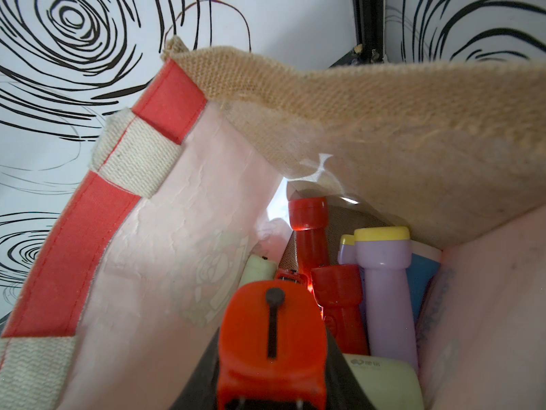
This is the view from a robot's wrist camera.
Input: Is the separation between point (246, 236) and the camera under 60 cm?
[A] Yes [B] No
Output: [A] Yes
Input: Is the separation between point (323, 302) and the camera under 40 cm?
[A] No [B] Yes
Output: [B] Yes
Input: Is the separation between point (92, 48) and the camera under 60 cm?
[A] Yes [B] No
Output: [A] Yes
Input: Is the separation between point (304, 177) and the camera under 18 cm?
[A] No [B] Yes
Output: [A] No
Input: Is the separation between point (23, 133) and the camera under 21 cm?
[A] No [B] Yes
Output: [A] No
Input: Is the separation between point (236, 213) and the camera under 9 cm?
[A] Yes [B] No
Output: [B] No
